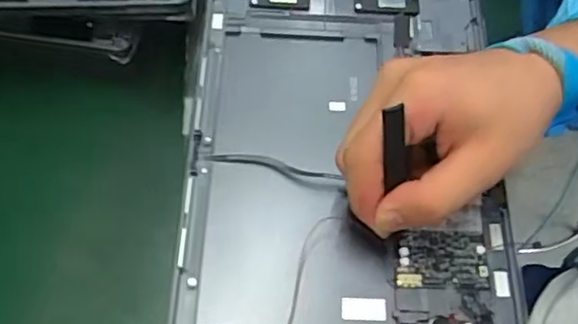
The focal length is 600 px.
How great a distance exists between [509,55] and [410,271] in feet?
0.375

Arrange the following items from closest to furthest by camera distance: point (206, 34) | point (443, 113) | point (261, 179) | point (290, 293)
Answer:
point (443, 113), point (290, 293), point (261, 179), point (206, 34)

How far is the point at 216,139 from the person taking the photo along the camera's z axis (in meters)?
0.326

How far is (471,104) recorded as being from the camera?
0.264m

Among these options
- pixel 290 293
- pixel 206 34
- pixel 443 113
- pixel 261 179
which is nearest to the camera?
pixel 443 113

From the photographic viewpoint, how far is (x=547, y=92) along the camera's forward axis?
0.281 m

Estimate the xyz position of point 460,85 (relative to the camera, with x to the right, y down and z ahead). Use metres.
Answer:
(0.075, -0.034, 0.264)

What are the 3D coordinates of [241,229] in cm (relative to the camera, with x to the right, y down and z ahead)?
(-2.4, 3.5, 30.6)

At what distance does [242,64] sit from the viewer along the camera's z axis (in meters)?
0.354

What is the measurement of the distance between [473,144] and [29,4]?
0.242 m

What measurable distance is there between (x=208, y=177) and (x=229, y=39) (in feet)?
0.313

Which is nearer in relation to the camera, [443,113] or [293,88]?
[443,113]

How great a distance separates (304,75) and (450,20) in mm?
98

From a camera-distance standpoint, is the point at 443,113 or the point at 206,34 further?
the point at 206,34

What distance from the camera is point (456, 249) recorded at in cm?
29.9

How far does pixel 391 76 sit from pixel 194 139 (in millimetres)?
114

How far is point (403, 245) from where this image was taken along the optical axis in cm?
29.9

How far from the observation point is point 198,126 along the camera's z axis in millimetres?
329

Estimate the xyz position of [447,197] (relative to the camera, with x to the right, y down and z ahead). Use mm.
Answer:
(69, 15, 259)

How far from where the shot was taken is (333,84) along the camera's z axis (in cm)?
35.0

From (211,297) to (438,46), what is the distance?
200mm

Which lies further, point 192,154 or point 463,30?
point 463,30

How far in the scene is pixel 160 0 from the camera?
0.335 meters
